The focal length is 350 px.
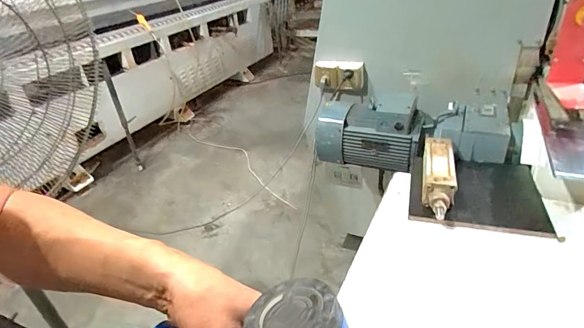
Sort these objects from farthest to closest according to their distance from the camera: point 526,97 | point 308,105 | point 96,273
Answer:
point 308,105
point 526,97
point 96,273

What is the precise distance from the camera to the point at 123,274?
1.022 ft

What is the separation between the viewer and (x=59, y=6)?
37.08 inches

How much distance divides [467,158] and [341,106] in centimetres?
40.2

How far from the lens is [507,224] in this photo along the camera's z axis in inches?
28.84

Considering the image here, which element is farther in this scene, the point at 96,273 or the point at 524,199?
the point at 524,199

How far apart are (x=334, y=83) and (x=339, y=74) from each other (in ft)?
0.132

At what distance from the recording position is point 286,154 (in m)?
2.839

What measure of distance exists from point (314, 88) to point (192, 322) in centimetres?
114.5

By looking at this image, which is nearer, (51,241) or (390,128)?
(51,241)

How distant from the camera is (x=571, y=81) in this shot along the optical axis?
0.962 metres

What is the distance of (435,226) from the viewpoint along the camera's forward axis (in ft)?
2.547

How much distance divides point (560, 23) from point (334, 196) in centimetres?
169.7

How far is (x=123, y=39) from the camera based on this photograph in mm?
2567

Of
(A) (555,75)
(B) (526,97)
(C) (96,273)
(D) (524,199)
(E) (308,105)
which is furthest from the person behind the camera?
(E) (308,105)

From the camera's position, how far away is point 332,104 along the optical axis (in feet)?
3.776

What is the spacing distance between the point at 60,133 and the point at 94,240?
263.1cm

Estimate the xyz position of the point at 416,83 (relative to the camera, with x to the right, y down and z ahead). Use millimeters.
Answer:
(430, -279, 1223)

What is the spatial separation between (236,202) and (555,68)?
186.4 centimetres

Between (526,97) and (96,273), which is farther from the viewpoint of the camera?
(526,97)

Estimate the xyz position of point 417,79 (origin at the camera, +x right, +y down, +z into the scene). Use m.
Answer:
(0.433, -0.291, 1.224)

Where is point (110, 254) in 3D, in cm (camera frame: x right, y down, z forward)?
(-16.3, 8.1, 31.8)

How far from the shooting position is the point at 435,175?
0.784 m
